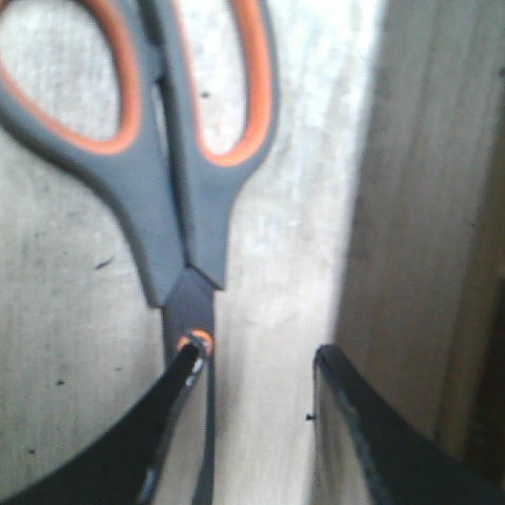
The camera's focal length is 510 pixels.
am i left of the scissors no
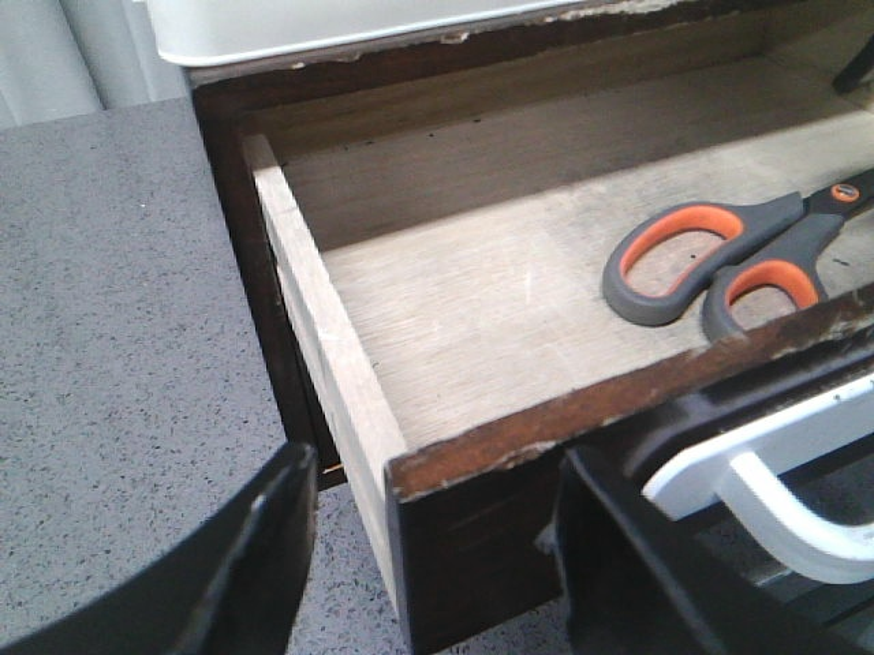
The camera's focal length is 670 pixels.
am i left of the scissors yes
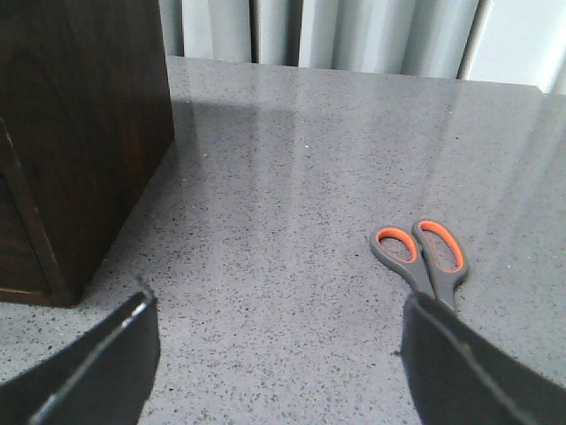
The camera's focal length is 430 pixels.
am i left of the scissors yes
